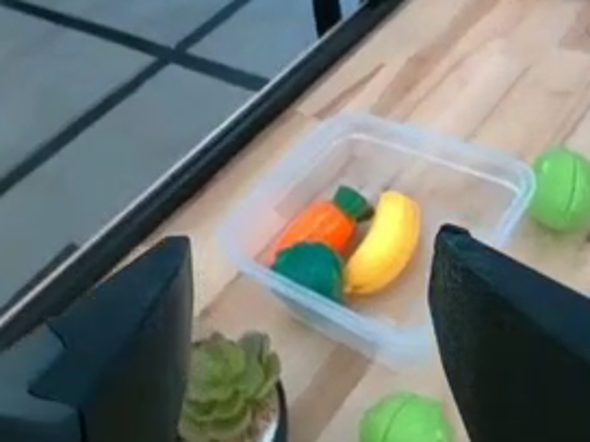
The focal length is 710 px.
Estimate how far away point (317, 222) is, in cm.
51.6
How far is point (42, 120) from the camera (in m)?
2.340
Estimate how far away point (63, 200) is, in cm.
199.2
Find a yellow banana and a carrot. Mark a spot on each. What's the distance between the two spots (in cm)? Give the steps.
Yellow banana: at (380, 256), depth: about 49.3 cm
Carrot: at (324, 224), depth: about 51.5 cm
Offset across the image: about 4.2 cm
Depth offset = 51.5 - 49.3 = 2.2 cm
Total distance = sqrt(offset across the image^2 + depth offset^2) = sqrt(4.2^2 + 2.2^2) = 4.7 cm
